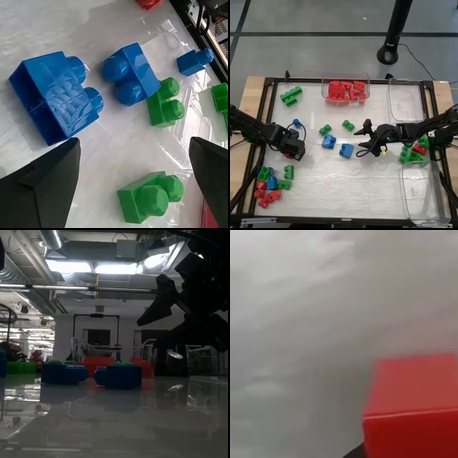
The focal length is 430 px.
depth of the point at (295, 348) relative to the point at (419, 444), how much more
Give it in millimeters. Return JSON.
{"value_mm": 35}
Report the depth value at the point at (293, 428). Give it in millimeters. Return JSON.
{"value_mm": 115}
Quick one: depth of the point at (428, 243)? Give it in millimeters. Return JSON.
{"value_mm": 98}
